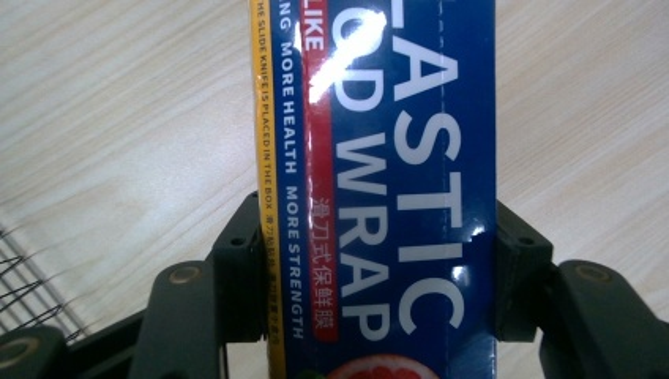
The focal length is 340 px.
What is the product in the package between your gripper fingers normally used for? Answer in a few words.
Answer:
Covering and wrapping food
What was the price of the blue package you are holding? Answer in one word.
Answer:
Unknown
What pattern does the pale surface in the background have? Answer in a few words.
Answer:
Light wood grain
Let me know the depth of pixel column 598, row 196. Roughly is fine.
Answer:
17 cm
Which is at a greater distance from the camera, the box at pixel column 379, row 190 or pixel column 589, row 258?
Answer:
Pixel column 589, row 258
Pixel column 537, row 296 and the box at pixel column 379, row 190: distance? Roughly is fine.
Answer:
4 cm
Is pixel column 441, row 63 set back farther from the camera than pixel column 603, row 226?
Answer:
No
